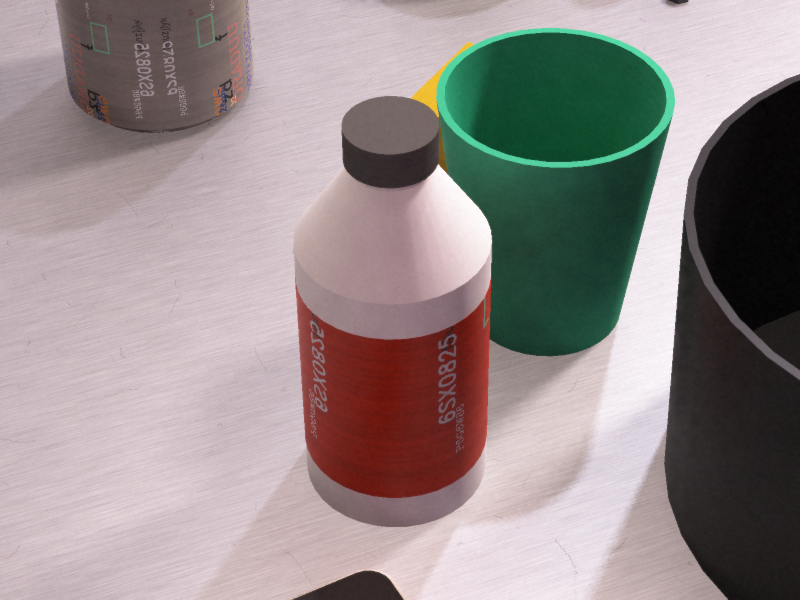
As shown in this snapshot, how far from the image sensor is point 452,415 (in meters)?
0.632

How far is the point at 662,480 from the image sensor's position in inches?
26.55

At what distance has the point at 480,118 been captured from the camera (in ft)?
2.348

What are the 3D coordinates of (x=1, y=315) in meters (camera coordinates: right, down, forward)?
(-0.155, 0.006, 0.743)

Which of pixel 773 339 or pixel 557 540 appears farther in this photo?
pixel 773 339

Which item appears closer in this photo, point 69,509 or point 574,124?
point 69,509

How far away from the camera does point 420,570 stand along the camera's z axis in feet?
2.115

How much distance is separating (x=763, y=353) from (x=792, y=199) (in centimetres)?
15.2

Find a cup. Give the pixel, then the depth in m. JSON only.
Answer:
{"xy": [556, 207], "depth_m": 0.661}

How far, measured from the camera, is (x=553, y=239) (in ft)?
2.210

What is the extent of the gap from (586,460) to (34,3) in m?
0.386

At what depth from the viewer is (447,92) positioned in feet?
2.251

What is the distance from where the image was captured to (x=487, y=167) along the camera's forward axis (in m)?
0.658

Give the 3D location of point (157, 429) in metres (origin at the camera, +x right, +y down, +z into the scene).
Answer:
(-0.088, 0.047, 0.696)

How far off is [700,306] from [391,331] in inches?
3.78

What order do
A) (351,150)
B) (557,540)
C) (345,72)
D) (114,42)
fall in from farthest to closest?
(345,72), (114,42), (557,540), (351,150)

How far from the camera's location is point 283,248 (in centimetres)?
77.2

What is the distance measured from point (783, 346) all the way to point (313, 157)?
220mm
